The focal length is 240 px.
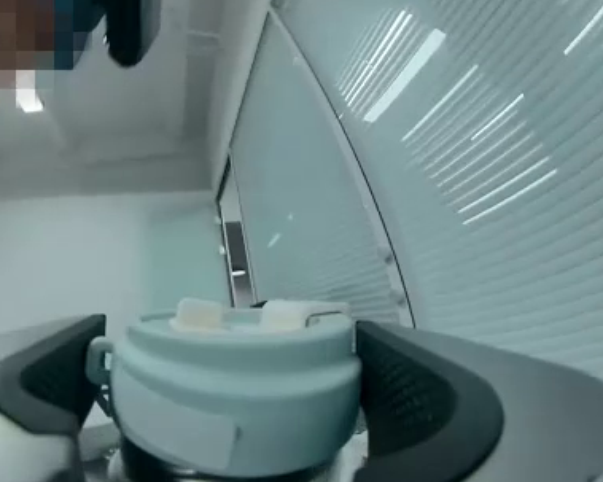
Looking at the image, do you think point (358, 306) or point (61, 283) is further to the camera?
point (61, 283)

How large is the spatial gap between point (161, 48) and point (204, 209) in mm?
1739

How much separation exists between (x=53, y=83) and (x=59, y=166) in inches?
41.28

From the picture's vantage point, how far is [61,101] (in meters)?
1.432

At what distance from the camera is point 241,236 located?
2563 mm

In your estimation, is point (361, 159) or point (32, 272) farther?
point (32, 272)

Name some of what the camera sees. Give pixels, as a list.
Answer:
- lid (234, 385)

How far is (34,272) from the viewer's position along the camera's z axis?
148.9 centimetres

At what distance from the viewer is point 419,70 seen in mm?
434

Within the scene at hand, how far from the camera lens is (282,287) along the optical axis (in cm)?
115.5

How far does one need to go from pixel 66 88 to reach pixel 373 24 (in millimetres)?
2840

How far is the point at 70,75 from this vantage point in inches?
50.60

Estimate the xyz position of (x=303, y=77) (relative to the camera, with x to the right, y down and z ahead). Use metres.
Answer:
(0.035, -0.592, 0.779)

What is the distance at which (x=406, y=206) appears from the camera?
536mm

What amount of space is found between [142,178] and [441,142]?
282.5cm

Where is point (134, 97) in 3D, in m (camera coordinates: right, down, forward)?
(-1.744, -1.558, 1.900)

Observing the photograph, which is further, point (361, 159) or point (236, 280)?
point (236, 280)

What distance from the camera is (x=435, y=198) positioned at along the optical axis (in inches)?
18.71
